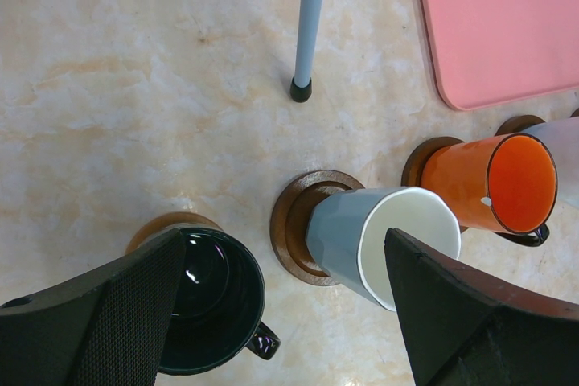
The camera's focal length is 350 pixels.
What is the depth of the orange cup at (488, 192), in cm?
30.4
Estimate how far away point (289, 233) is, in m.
0.313
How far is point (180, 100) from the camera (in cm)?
29.0
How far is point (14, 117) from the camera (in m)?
0.250
